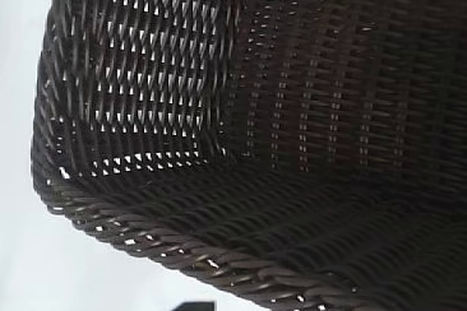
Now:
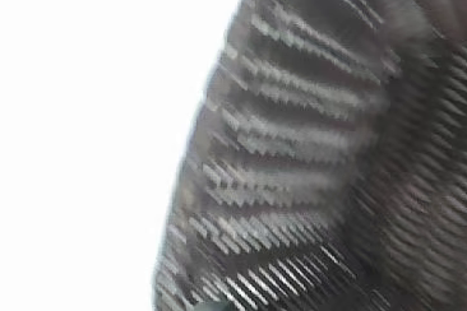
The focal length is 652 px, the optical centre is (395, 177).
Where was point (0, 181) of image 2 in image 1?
[15, 130]
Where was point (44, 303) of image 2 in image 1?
[44, 218]
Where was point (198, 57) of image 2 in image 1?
hidden
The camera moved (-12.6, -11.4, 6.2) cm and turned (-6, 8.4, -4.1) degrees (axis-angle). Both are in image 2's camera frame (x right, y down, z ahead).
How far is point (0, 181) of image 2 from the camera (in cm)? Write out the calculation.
Same point in image 1: (15, 130)
Lens distortion: too large to triangulate
Depth ≈ 39.5 cm
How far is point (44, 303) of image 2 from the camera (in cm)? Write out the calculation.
Same point in image 1: (44, 218)
Lens distortion: small
Without the rotation = (44, 218) rotated by (6, -8.4, 4.1) degrees = (-91, 119)
Shift in y = 119 − 303 = -184 px
Pixels from centre = 119 − 177 = -58 px
Depth = (focal length × move down − pixels from centre × move ahead) ÷ shift = (652 × (-11.4) − (-58) × 6.2) ÷ (-184) = (-7432.8 − (-359.6)) ÷ (-184) = -7073.2 ÷ (-184) = 38.4 cm
